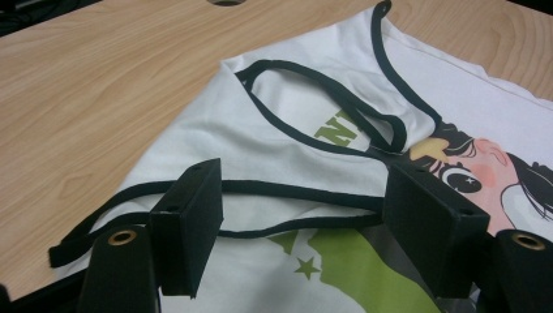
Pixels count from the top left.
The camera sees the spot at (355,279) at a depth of 14.4 cm.
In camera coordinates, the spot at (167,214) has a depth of 6.7 cm.
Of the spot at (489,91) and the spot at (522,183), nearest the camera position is the spot at (522,183).
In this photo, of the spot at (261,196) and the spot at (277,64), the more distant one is the spot at (277,64).
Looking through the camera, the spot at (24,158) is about 18.2 cm away.
